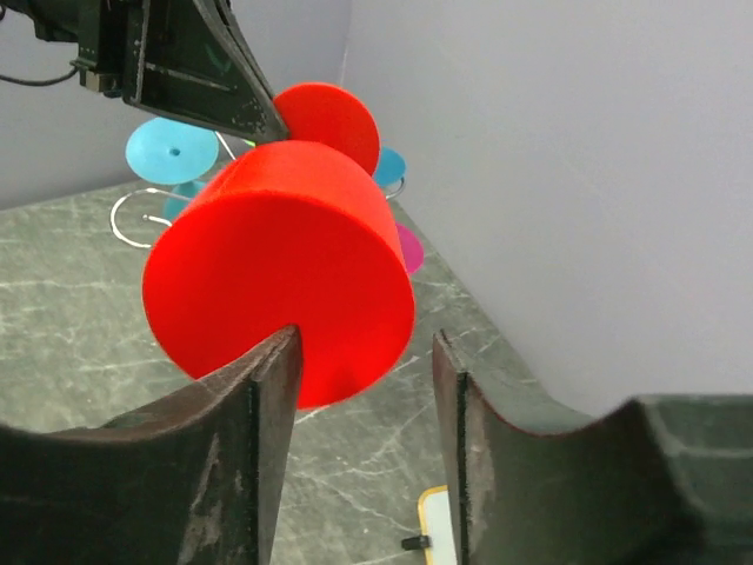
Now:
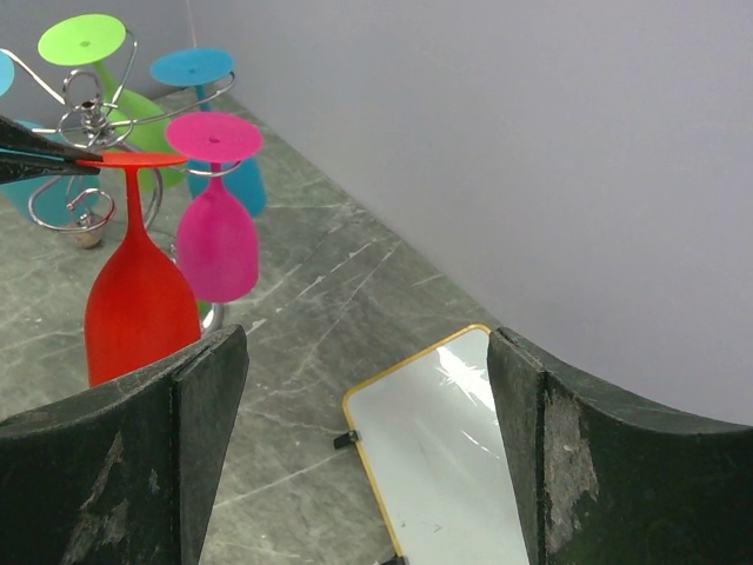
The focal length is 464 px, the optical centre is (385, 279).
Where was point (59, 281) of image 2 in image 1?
hidden
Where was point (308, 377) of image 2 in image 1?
[387, 461]
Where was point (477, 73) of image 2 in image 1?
[631, 208]
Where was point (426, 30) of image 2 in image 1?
[586, 154]
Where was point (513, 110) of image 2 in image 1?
[663, 253]
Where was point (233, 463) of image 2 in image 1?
[301, 536]
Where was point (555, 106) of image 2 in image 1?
[715, 264]
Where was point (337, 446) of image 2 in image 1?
[405, 547]
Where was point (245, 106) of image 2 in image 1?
hidden
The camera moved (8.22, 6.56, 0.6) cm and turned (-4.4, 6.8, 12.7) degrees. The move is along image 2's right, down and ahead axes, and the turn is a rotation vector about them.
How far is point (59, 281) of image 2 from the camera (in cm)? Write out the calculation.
Match in image 1: hidden, so can't triangulate
Depth ≈ 63.7 cm
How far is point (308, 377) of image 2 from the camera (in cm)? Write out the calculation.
Match in image 1: (387, 461)
Lens distortion: small
With the camera's turn undone = (387, 461) rotated by (4.4, -6.8, -12.7) degrees = (368, 423)
Shift in x = 368 - 308 = 60 px
Pixels from centre = 368 - 385 = -17 px
Depth = (focal length · move right - pixels from centre · move ahead) / shift = (464 · 8.22 - (-17) · 0.6) / 60 = (3814.08 - (-10.2)) / 60 = 3824.28 / 60 = 63.7 cm
